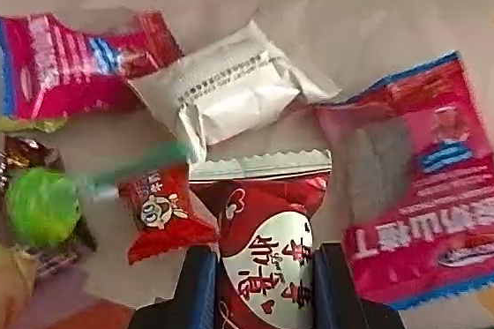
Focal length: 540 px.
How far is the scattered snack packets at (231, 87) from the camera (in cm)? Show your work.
Physical size ≈ 3.2 cm
Edges: (209, 45), (253, 129)
Apparent size = √((253 - 209)² + (129 - 45)²) = 95 px
Distance = focal length · physical size / apparent size = 540 · 3.2 / 95 = 18.2 cm
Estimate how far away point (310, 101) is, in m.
0.18
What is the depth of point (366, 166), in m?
0.15
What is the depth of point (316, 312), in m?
0.10
